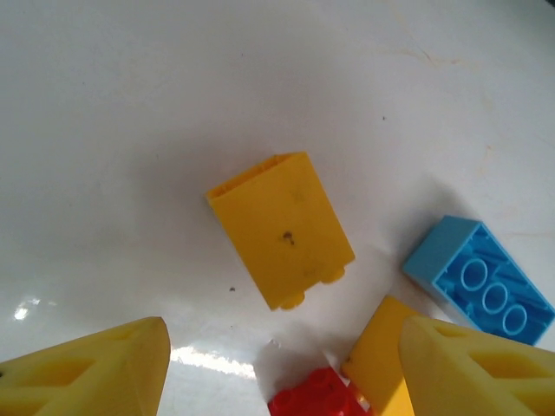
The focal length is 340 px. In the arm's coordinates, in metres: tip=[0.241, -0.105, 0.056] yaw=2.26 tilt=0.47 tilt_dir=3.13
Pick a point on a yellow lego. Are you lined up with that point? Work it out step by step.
Yellow lego: pixel (282, 227)
Where the gripper would land: (250, 288)
Offset right in the image ≈ 0.003 m
Offset up in the image ≈ 0.029 m
Image right, in the arm's axes = (cos(yaw), sin(yaw)) = (cos(2.26), sin(2.26)) = (-0.636, 0.772)
Image up, in the arm's axes = (-sin(yaw), cos(yaw)) = (-0.772, -0.636)
Move = offset right × image right + offset up × image up = 0.003 × (-0.636, 0.772) + 0.029 × (-0.772, -0.636) = (-0.024, -0.016) m
Goal = tip + move = (0.241, -0.105) + (-0.024, -0.016) = (0.217, -0.121) m
Length of the move = √((-0.024)² + (-0.016)²) = 0.029 m
Lined up (within 0.02 m)? 0.029 ≥ 0.02, so no
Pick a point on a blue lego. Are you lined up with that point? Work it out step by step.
Blue lego: pixel (479, 279)
Where the gripper would land: (250, 288)
Offset right in the image ≈ 0.089 m
Offset up in the image ≈ 0.001 m
Image right, in the arm's axes = (cos(yaw), sin(yaw)) = (cos(2.26), sin(2.26)) = (-0.636, 0.772)
Image up, in the arm's axes = (-sin(yaw), cos(yaw)) = (-0.772, -0.636)
Move = offset right × image right + offset up × image up = 0.089 × (-0.636, 0.772) + 0.001 × (-0.772, -0.636) = (-0.057, 0.068) m
Goal = tip + move = (0.241, -0.105) + (-0.057, 0.068) = (0.184, -0.037) m
Length of the move = √((-0.057)² + 0.068²) = 0.089 m
Lined up (within 0.02 m)? 0.089 ≥ 0.02, so no
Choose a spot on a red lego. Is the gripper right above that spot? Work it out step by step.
Red lego: pixel (316, 394)
Where the gripper would land: (250, 288)
Offset right in the image ≈ 0.022 m
Offset up in the image ≈ -0.040 m
Image right, in the arm's axes = (cos(yaw), sin(yaw)) = (cos(2.26), sin(2.26)) = (-0.636, 0.772)
Image up, in the arm's axes = (-sin(yaw), cos(yaw)) = (-0.772, -0.636)
Move = offset right × image right + offset up × image up = 0.022 × (-0.636, 0.772) + (-0.040) × (-0.772, -0.636) = (0.017, 0.042) m
Goal = tip + move = (0.241, -0.105) + (0.017, 0.042) = (0.258, -0.063) m
Length of the move = √(0.017² + 0.042²) = 0.045 m
Lined up (within 0.02 m)? 0.045 ≥ 0.02, so no
